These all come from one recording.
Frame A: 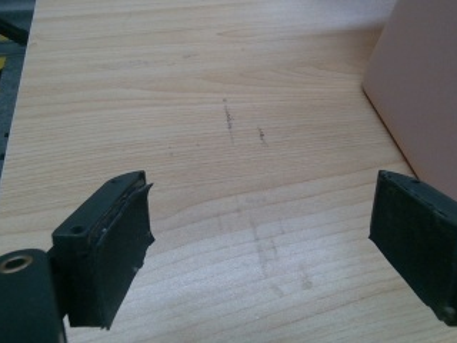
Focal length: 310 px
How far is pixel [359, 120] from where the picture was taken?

Pixel [359, 120] appears at a camera distance of 0.229 meters.

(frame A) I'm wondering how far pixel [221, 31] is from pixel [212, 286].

Between pixel [212, 286] and pixel [221, 31], the distance is 0.218 meters.

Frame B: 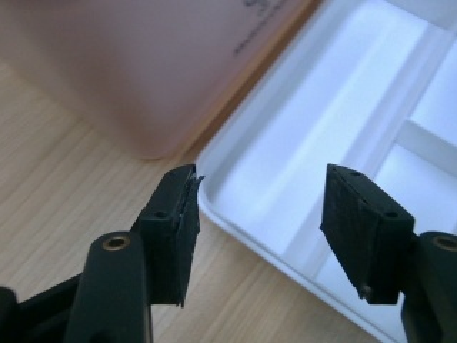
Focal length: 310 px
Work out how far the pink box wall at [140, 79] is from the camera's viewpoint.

The range from the camera to the pink box wall at [140, 79] is 0.127 meters.

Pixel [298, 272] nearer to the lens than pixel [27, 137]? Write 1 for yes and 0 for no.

1

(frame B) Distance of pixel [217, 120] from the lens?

The camera depth at pixel [217, 120] is 0.202 meters.

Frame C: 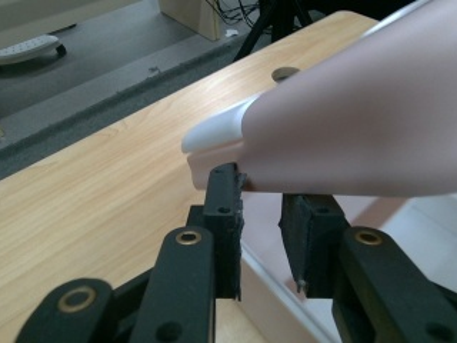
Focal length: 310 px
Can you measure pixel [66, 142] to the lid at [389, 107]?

As the crow flies, pixel [66, 142] to the lid at [389, 107] is 1.388 meters.

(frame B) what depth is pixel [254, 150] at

The camera depth at pixel [254, 150] is 0.195 meters.

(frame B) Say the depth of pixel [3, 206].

The estimated depth of pixel [3, 206] from the camera is 0.184 meters.

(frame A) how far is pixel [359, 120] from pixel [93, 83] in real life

The distance of pixel [93, 83] from pixel [359, 120] is about 0.203 meters.

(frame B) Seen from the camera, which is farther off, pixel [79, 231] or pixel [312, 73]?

Of pixel [79, 231] and pixel [312, 73], the one farther from the camera is pixel [312, 73].

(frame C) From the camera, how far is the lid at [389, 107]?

The distance between the lens and the lid at [389, 107] is 0.061 meters.

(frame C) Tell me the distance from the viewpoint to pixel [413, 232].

The camera is separated from pixel [413, 232] by 0.270 meters.

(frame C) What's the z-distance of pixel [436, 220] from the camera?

The depth of pixel [436, 220] is 0.271 meters.

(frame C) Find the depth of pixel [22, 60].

The camera depth at pixel [22, 60] is 1.557 meters.

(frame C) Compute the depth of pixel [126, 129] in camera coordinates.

The distance from the camera to pixel [126, 129] is 0.407 meters.

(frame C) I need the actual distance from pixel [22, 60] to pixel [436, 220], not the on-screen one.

The distance from pixel [22, 60] to pixel [436, 220] is 1.879 meters.

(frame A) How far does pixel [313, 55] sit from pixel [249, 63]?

In the real scene, pixel [249, 63] and pixel [313, 55] are separated by 0.058 meters, point to point.

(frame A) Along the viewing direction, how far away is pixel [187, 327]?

Measured from the camera, pixel [187, 327] is 0.153 meters away.

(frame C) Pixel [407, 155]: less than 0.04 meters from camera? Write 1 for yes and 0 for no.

0

